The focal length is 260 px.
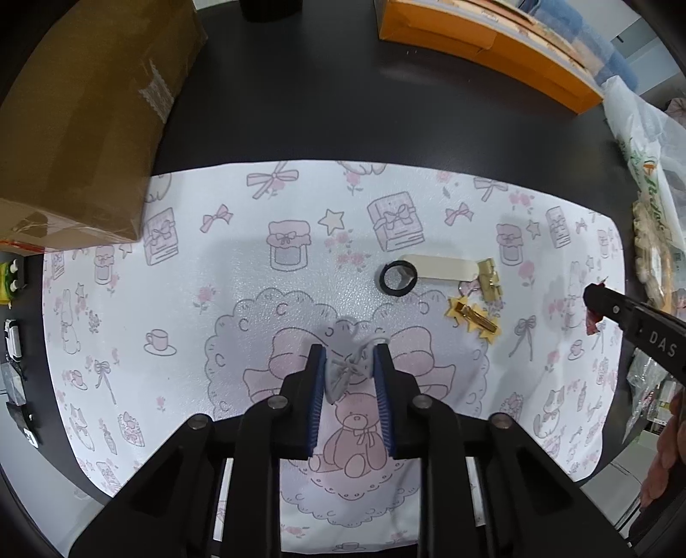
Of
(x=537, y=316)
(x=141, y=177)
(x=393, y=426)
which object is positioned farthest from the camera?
(x=537, y=316)

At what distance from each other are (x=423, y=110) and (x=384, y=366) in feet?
0.700

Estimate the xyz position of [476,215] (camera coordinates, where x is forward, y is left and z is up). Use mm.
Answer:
(189, -104, 55)

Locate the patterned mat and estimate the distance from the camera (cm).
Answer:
[193,274], 17.0 cm

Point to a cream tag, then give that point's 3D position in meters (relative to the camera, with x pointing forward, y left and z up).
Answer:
[441, 268], at (0.179, -0.067, 0.011)

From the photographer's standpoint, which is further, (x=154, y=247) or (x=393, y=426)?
(x=154, y=247)

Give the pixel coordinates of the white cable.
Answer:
(348, 368)

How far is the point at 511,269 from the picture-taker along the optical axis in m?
0.190

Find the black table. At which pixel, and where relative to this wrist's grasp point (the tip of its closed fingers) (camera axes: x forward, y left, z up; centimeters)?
[299,112], offset (5.1, 3.9, 17.6)

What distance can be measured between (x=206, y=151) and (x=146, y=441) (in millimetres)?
267

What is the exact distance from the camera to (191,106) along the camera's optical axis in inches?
6.78

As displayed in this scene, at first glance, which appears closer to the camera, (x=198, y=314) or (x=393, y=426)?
(x=393, y=426)

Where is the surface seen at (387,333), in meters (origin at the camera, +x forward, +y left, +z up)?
(0.181, -0.028, -0.035)

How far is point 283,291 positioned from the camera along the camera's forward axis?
0.577 ft

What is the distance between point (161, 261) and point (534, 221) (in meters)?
0.321

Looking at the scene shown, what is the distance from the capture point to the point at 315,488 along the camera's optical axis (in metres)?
0.172

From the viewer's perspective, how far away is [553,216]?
197 millimetres

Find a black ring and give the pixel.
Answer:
(398, 278)

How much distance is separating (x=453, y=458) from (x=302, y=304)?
14.2cm

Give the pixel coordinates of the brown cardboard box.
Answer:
(81, 125)

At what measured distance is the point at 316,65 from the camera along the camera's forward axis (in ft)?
0.605

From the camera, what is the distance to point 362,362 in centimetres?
17.9

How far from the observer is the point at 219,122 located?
0.175 m
